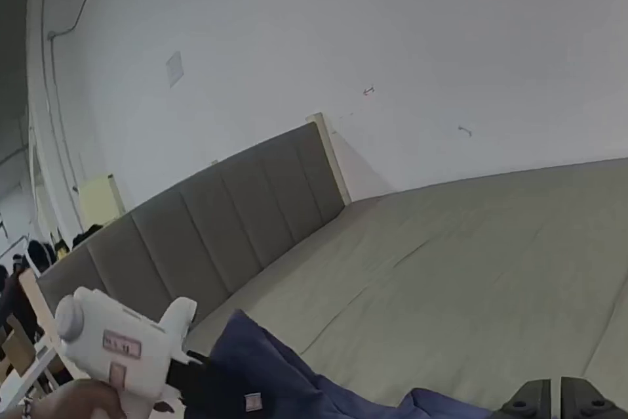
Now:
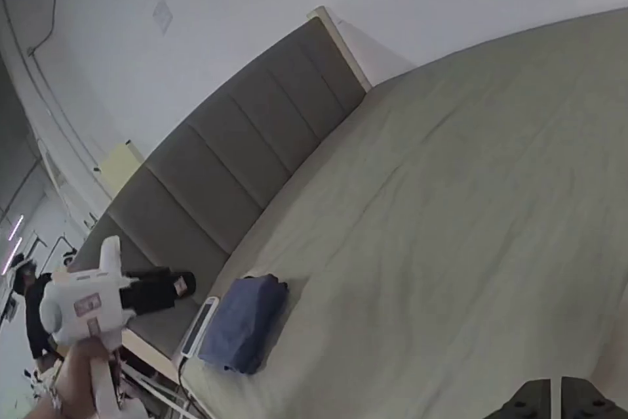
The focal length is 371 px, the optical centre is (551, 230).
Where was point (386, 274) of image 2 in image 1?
[345, 384]
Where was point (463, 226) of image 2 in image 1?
[421, 352]
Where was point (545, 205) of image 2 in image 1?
[497, 343]
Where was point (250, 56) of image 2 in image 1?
[245, 140]
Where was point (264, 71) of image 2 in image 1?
[257, 161]
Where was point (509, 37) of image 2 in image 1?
[485, 178]
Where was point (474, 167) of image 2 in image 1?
[438, 300]
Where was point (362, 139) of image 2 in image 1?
[337, 252]
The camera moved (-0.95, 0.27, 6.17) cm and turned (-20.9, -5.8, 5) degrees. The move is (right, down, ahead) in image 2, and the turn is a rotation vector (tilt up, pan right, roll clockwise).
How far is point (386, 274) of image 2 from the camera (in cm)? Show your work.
Same point in image 1: (345, 384)
Lens distortion: too large to triangulate
Depth by eye ≈ 46.1 cm
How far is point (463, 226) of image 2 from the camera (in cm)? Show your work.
Same point in image 1: (421, 352)
Lens distortion: too large to triangulate
Depth by eye ≈ 47.1 cm
